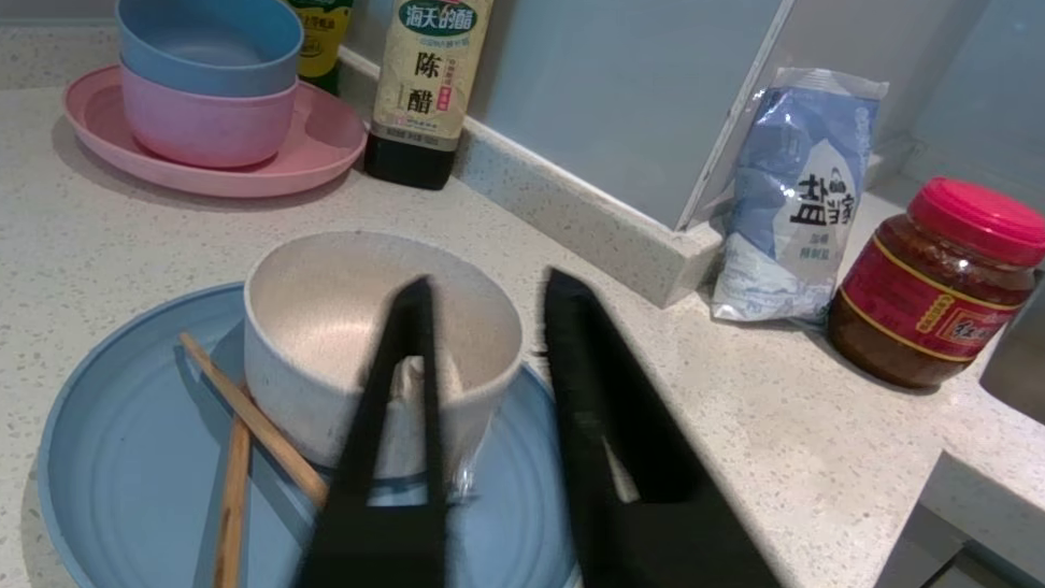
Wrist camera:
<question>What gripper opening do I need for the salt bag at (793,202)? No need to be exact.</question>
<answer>8 cm</answer>
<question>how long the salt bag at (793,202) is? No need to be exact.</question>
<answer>16 cm</answer>
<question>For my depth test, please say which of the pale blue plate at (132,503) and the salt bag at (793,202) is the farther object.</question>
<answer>the salt bag</answer>
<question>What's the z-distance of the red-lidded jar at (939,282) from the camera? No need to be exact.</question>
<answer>39 cm</answer>
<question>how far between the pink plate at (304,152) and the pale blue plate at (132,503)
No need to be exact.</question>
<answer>32 cm</answer>
